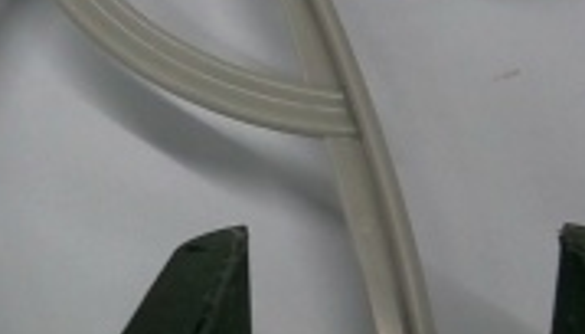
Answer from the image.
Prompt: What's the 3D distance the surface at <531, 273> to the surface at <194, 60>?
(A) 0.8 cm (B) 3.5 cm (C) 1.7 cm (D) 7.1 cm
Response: D

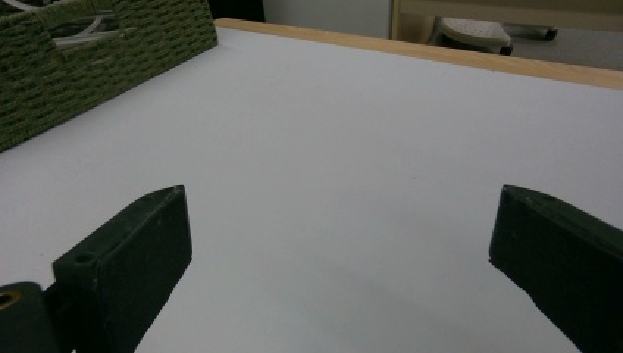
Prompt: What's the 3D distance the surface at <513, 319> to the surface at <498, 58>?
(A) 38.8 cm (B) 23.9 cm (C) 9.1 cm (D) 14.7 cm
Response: A

